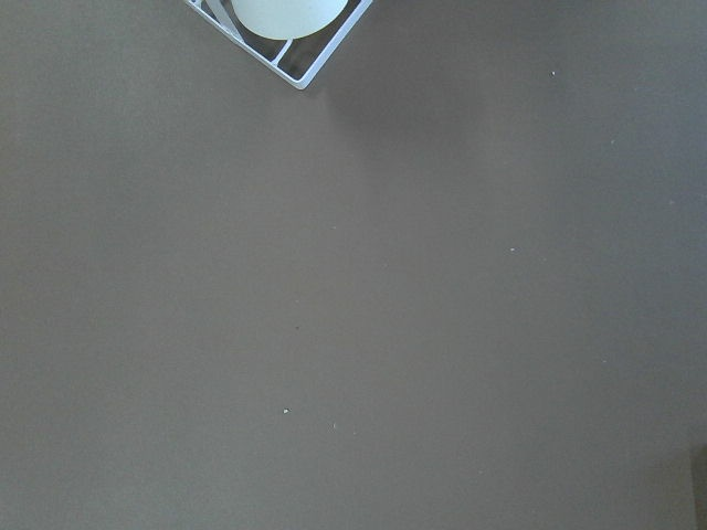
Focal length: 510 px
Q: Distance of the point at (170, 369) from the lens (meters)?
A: 0.390 meters
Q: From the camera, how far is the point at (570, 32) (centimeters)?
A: 37.7 centimeters
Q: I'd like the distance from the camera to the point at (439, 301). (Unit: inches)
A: 14.8 inches
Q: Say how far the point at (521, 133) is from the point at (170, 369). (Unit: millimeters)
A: 316 millimeters
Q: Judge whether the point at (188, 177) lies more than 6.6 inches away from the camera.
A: Yes
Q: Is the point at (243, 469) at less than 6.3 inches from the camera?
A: No
